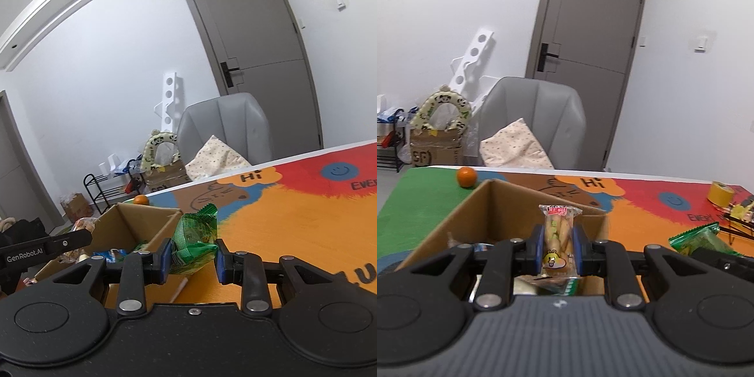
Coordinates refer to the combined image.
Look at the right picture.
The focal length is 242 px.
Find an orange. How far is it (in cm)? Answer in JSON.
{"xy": [466, 177], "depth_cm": 43.8}
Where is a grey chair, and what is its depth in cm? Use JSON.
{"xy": [539, 122], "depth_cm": 108.5}
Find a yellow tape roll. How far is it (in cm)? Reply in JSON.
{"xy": [720, 193], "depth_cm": 57.3}
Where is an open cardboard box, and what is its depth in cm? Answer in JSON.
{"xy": [510, 196], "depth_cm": 29.4}
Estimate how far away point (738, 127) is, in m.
0.891
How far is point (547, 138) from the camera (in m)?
1.096
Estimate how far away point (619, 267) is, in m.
0.082
